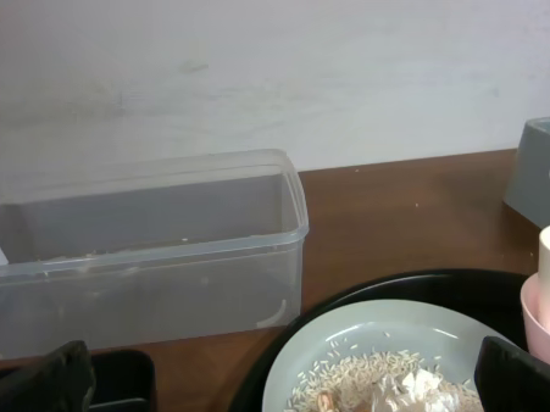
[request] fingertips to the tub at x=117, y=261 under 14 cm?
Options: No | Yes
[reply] No
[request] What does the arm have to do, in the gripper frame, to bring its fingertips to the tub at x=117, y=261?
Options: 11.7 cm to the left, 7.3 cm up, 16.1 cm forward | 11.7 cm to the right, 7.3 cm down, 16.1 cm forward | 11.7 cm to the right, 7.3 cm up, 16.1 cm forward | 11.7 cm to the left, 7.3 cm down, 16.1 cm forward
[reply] 11.7 cm to the left, 7.3 cm down, 16.1 cm forward
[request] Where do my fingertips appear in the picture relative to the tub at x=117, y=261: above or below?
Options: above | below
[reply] below
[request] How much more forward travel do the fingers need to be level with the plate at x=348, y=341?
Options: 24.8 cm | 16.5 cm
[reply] 16.5 cm
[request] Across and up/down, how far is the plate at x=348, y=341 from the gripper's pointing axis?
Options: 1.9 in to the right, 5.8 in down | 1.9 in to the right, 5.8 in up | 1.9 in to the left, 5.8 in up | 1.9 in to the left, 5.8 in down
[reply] 1.9 in to the right, 5.8 in down
